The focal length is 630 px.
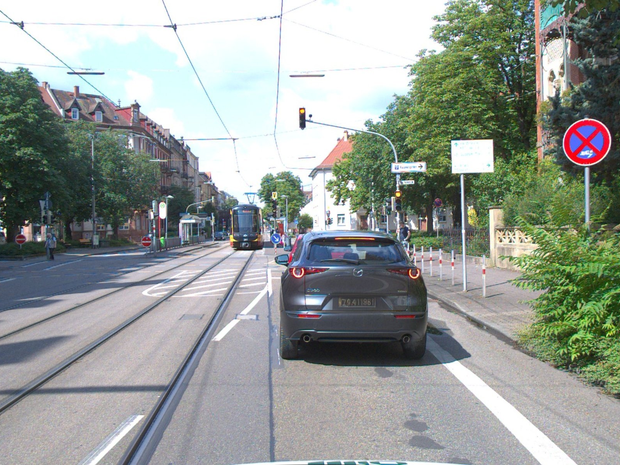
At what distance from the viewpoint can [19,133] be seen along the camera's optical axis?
47.6 metres

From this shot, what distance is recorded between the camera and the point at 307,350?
7461 millimetres

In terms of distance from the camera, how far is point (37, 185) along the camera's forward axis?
4620 cm

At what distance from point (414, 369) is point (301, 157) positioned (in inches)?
2171

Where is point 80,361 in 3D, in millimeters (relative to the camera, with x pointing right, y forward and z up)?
(-2816, 7772, -1516)

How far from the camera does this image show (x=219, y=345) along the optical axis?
8405 millimetres

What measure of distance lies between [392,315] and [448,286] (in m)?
9.91

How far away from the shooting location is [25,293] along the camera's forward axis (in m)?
17.4

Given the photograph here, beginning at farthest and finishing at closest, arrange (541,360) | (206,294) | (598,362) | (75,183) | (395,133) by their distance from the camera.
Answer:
(75,183)
(395,133)
(206,294)
(541,360)
(598,362)

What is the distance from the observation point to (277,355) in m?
7.88

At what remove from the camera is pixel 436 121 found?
33.9m

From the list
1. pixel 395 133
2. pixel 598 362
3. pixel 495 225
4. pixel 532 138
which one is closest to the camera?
pixel 598 362

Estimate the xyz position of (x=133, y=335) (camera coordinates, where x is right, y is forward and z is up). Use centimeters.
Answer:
(-262, 938, -146)

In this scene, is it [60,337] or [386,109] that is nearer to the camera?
[60,337]

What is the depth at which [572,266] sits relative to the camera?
7032mm

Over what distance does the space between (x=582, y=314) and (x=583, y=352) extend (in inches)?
15.8

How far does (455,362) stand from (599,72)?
7162 mm

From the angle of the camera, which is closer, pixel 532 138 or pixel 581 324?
pixel 581 324

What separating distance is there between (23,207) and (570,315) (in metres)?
50.8

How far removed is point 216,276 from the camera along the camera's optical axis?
2169 centimetres

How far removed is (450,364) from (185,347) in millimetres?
3471

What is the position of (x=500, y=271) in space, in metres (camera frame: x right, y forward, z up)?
(6.10, 19.96, -1.19)

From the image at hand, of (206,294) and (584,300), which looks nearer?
(584,300)
